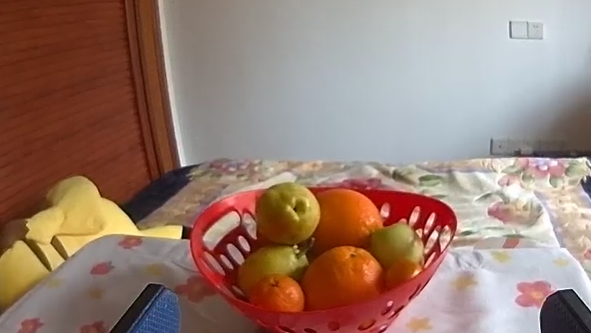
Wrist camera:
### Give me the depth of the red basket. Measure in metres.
0.319 m.

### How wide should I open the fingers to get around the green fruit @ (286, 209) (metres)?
0.058 m.

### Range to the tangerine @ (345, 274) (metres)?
0.353 m.

